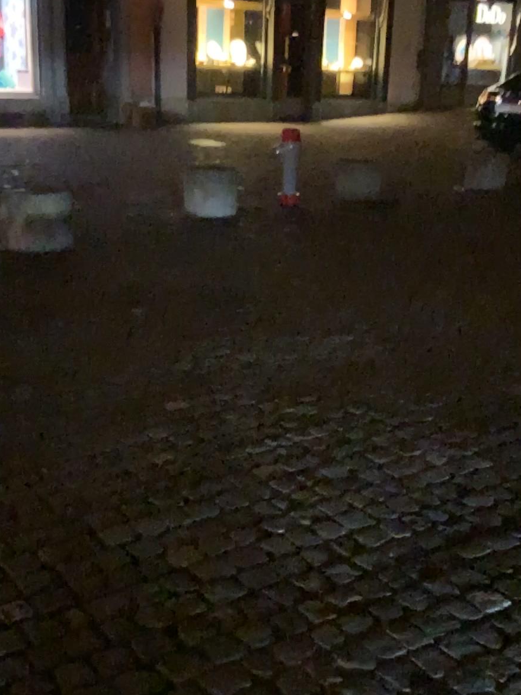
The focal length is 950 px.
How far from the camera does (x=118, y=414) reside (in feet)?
11.6

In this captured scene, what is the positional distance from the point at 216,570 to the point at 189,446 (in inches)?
31.7

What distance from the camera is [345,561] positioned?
257cm

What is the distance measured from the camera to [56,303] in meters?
4.96

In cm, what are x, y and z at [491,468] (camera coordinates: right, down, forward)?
(77, 40, 312)

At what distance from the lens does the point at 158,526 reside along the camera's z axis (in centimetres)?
274

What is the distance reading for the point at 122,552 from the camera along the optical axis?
260cm

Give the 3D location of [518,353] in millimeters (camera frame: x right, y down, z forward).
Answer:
(1183, 25, 4310)

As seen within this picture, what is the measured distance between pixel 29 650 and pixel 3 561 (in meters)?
0.42

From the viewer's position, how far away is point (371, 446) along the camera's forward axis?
129 inches

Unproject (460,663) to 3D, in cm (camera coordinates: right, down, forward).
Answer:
(46, 72, 214)

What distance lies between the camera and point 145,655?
2.17 m

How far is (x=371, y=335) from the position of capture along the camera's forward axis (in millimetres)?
4552

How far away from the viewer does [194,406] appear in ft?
11.9
